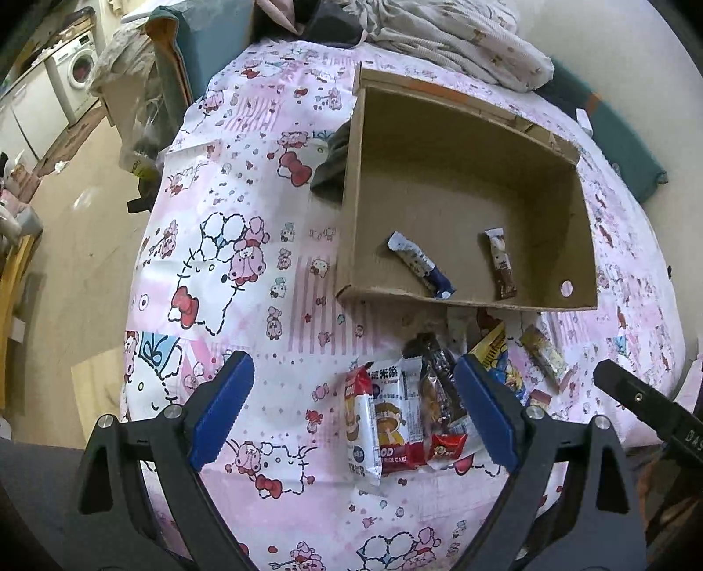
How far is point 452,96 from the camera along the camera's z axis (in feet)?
1.106

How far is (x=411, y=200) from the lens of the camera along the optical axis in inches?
11.63

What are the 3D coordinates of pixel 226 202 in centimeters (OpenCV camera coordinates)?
(-15.0, -9.3, 28.5)

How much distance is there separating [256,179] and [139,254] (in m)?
0.182

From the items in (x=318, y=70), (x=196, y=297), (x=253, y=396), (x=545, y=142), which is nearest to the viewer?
(x=253, y=396)

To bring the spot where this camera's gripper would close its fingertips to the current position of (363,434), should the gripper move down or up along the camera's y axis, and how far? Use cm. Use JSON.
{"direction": "down", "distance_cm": 7.7}

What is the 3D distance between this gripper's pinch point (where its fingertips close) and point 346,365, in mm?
113

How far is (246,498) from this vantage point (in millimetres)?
161

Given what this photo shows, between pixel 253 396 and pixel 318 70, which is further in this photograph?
pixel 318 70

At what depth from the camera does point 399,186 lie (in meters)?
0.297

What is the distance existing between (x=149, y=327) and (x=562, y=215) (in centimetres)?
49.7

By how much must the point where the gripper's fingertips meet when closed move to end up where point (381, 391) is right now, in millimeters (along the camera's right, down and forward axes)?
(23, 53, 73)

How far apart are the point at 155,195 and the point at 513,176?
749mm

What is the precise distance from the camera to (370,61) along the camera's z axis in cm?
57.0

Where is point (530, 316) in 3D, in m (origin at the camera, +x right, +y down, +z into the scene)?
(0.233, 0.045, 0.300)

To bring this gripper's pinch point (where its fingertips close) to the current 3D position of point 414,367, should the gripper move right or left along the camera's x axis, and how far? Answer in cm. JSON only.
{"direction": "right", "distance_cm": 5.6}

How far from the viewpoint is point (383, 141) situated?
27.0cm

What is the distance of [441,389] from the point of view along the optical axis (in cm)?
22.3

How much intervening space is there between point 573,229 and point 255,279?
37.2 cm

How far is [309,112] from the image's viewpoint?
1.255 ft

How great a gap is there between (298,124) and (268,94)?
0.117m

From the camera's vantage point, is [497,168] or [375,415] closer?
[375,415]

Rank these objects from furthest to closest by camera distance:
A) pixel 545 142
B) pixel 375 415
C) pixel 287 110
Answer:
pixel 287 110
pixel 545 142
pixel 375 415

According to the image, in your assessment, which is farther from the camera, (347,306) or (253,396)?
(347,306)

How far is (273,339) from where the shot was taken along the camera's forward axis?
231 millimetres

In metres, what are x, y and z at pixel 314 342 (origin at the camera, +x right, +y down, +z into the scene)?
(-0.035, 0.055, 0.239)

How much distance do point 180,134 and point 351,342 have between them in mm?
425
